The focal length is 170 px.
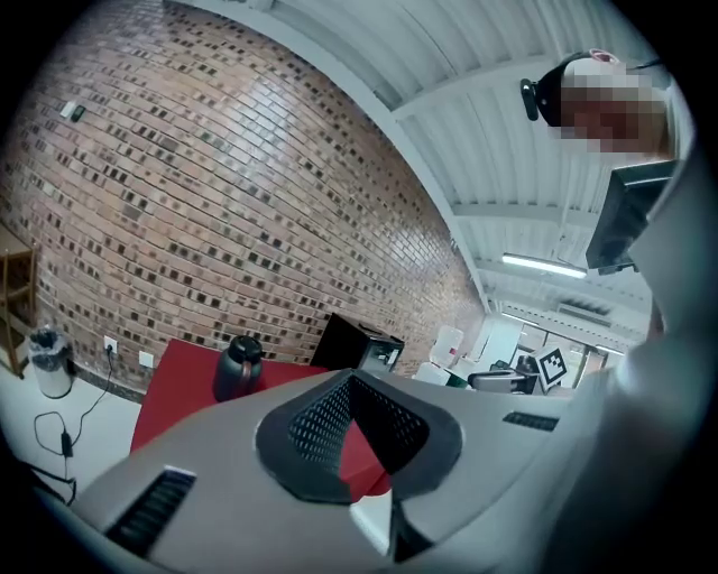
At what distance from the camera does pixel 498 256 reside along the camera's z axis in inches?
104.92

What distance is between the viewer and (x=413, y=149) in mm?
1334

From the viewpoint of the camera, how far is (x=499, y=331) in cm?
445.0

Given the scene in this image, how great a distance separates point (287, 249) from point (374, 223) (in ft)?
2.215

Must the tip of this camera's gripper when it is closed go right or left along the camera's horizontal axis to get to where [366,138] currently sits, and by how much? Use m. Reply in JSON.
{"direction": "right", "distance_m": 0.088}

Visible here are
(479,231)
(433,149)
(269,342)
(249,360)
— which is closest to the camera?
(249,360)

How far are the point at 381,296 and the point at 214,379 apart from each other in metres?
1.296

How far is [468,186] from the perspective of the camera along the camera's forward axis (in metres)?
1.702

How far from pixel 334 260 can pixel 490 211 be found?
208.9cm

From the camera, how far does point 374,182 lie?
1.158 m

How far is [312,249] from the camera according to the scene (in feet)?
3.299

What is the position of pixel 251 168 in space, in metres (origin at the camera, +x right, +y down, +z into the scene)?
(-0.522, -0.578, 0.696)

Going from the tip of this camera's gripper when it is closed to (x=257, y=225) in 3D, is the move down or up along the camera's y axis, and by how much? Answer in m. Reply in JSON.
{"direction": "up", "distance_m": 0.341}

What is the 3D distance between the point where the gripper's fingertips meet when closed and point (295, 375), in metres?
0.798

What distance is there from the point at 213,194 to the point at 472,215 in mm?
2613

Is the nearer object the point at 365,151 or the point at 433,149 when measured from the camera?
the point at 365,151

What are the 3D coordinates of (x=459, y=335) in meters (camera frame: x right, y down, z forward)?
(1.084, 0.566, 1.512)

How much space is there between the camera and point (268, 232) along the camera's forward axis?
834 millimetres

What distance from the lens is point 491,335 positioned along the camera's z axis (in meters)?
4.609

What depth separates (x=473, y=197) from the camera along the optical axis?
5.963ft

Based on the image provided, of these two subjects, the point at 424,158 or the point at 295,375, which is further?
the point at 424,158

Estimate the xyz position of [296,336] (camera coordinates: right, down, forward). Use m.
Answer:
(-0.379, 0.378, 1.065)

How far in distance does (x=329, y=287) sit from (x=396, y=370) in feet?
5.173

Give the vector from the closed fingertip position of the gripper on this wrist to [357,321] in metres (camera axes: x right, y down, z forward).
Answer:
(0.021, 0.251, 1.126)

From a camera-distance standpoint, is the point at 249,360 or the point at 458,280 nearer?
the point at 249,360

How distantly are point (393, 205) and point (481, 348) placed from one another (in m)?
6.058

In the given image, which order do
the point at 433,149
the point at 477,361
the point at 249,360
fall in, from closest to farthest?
the point at 249,360
the point at 433,149
the point at 477,361
